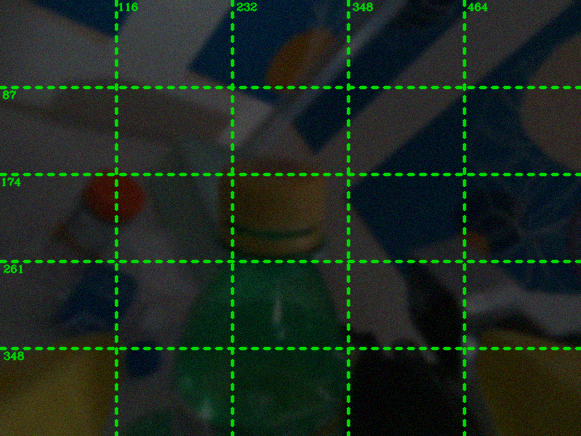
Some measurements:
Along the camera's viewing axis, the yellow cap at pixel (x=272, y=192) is 8.6 cm out.
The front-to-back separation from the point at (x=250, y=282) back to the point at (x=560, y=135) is 47.0 cm.
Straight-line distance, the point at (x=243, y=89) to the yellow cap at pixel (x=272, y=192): 66.0 cm.
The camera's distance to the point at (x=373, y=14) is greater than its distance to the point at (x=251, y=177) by 58.7 cm.
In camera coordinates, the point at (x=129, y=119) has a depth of 59.6 cm.
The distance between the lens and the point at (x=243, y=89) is 69.4 cm.
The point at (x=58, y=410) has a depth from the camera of 7.2 cm.
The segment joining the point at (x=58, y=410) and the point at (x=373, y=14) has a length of 76.7 cm.
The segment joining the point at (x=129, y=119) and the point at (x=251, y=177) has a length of 59.1 cm.
